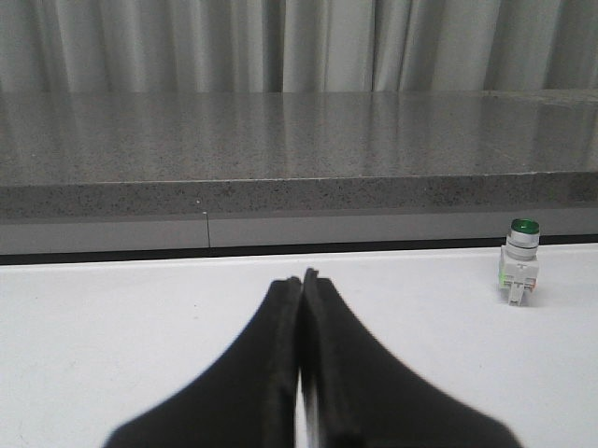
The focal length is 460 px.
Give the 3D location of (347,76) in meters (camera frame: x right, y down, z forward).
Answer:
(0.114, -0.307, 1.105)

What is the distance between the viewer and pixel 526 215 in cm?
55.5

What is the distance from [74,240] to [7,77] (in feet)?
2.453

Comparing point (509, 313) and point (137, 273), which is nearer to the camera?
point (509, 313)

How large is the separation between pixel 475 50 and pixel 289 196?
84.5 centimetres

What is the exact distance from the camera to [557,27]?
112.4 cm

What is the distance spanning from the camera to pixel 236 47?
109.5 cm

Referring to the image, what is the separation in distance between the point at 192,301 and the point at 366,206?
0.217m

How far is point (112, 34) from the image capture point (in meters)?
1.066

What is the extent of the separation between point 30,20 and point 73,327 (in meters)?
0.907

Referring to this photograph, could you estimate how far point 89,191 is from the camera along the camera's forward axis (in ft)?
1.620

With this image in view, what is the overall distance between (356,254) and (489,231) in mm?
167

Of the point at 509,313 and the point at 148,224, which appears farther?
the point at 148,224

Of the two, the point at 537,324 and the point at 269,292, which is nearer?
the point at 269,292

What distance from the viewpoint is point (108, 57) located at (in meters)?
1.090

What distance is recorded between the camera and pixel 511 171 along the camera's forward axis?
20.91 inches

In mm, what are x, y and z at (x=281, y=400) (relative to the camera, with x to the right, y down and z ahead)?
(-3, 30, 70)

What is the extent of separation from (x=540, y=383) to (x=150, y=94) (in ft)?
3.098

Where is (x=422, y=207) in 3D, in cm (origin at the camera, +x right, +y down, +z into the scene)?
(14.3, 0.5, 53.5)

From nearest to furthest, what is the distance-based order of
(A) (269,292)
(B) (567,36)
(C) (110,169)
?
(A) (269,292)
(C) (110,169)
(B) (567,36)

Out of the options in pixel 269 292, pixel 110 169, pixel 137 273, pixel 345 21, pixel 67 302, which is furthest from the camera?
pixel 345 21

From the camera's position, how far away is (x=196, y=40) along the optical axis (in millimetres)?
1060

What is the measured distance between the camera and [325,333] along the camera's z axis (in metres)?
0.090
